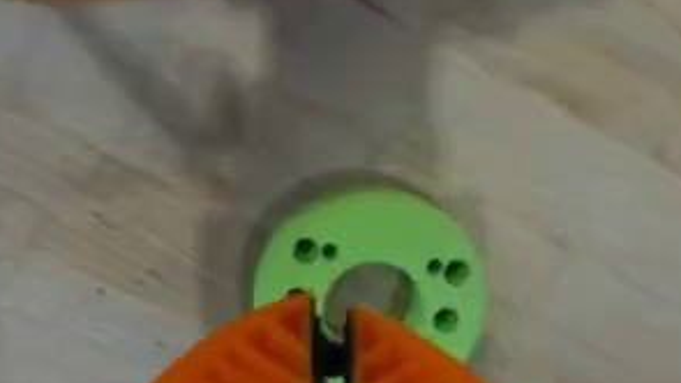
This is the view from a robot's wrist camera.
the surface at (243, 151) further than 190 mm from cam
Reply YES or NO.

YES

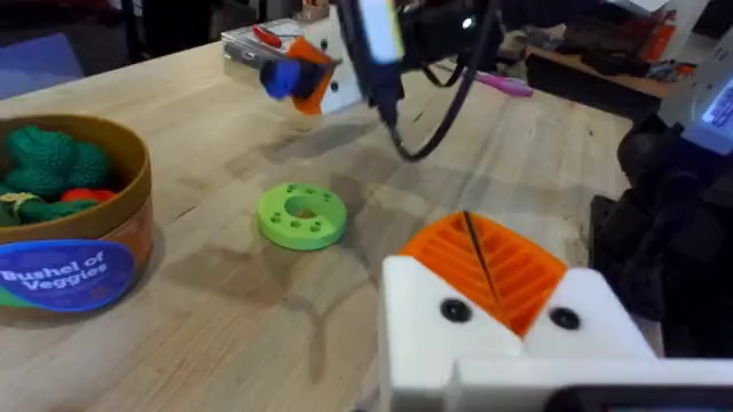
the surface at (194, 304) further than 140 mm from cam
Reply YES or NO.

YES

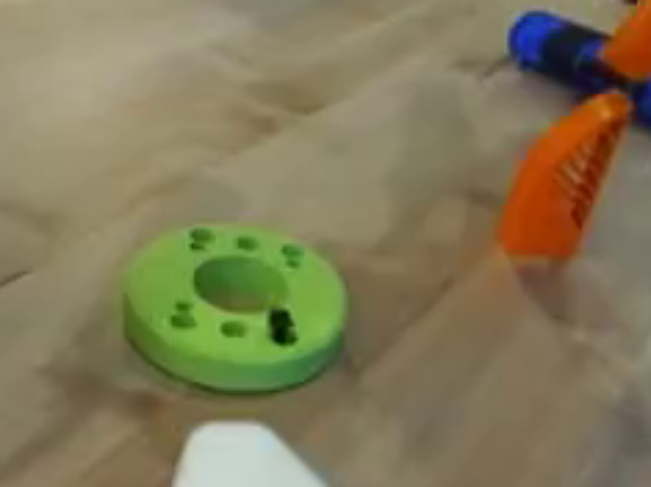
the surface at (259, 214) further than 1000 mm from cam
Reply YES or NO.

NO

